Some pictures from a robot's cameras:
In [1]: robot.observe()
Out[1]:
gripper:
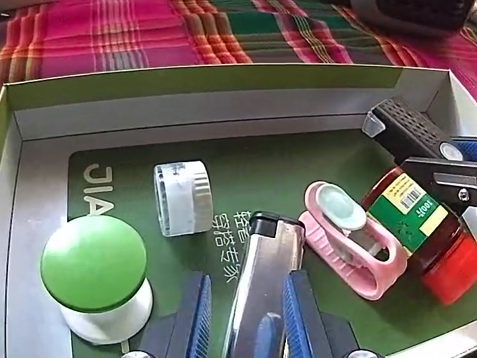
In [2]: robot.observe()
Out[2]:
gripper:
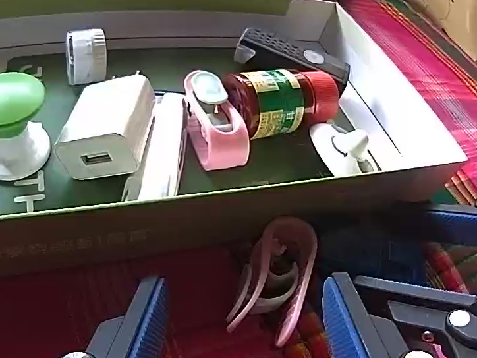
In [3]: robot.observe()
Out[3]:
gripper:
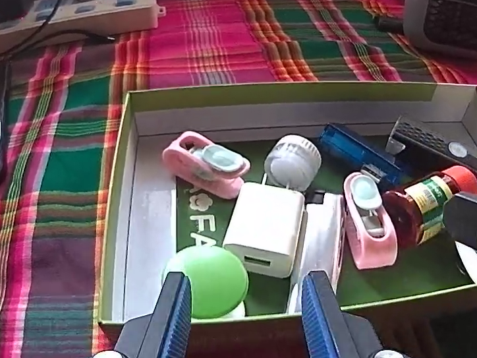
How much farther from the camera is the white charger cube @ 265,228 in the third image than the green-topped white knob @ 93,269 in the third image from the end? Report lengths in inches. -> 2.9 inches
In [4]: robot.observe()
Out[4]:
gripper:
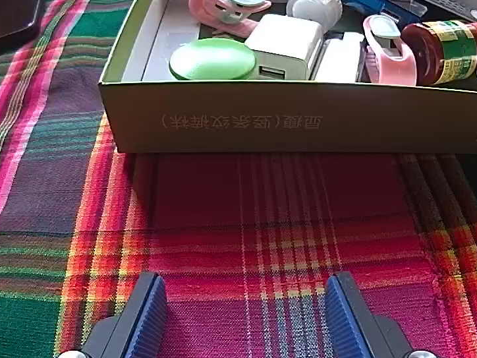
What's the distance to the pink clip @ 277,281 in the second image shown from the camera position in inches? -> 5.7 inches
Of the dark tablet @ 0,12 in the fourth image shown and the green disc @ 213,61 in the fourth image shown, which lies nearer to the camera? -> the green disc
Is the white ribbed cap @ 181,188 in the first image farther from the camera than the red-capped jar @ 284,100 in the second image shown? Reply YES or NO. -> NO
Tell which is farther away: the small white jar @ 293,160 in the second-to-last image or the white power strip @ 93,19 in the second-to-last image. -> the white power strip
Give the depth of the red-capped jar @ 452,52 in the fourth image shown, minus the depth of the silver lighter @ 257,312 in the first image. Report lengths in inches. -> 1.6 inches
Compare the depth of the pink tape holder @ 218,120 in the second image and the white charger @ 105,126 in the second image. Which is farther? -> the pink tape holder
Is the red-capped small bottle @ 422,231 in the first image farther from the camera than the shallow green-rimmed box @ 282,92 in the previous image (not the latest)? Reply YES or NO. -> NO
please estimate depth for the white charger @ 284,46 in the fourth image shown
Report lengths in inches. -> 6.8 inches
